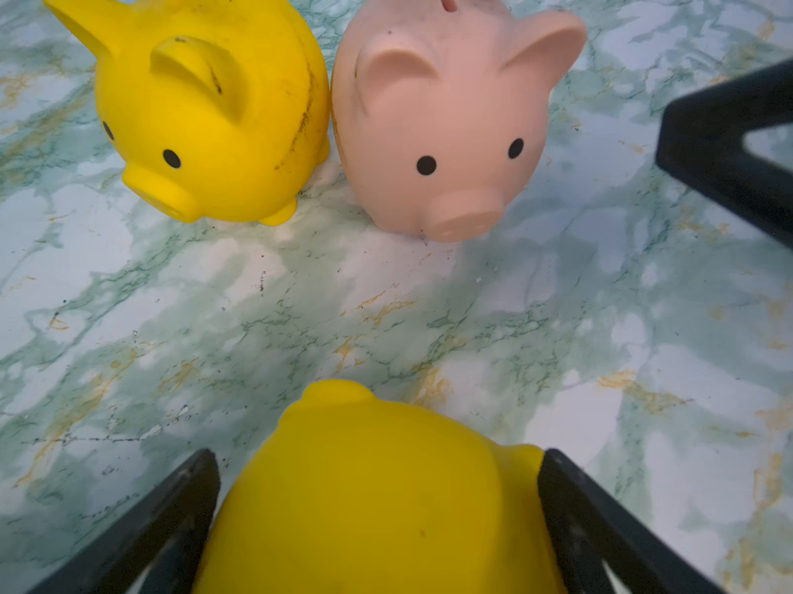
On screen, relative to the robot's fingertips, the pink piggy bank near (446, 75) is higher.
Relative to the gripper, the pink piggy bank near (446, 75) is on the right.
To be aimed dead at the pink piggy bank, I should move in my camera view up.
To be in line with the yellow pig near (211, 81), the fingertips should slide 56mm to the left.
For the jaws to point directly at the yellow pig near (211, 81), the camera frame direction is up.
